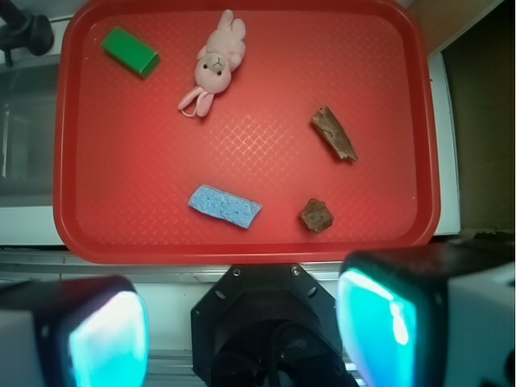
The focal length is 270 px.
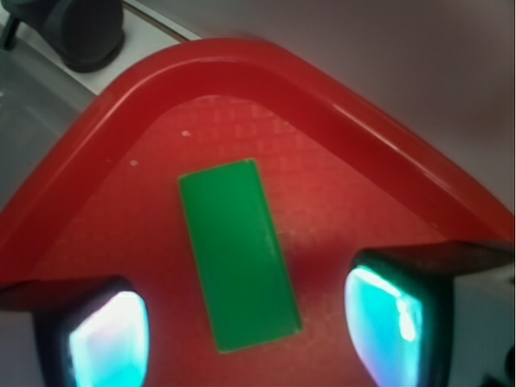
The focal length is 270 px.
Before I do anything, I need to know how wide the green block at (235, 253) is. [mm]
28
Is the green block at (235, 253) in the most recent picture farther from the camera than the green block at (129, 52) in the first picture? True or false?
false
